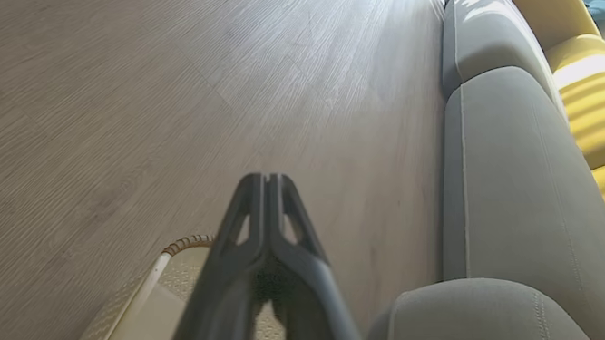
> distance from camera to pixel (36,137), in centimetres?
52.5
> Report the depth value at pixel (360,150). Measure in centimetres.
116.5
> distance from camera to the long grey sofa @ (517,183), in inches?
46.9
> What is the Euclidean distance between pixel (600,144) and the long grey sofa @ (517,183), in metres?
1.014
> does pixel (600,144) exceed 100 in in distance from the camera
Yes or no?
no
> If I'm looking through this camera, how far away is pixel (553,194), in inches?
43.8
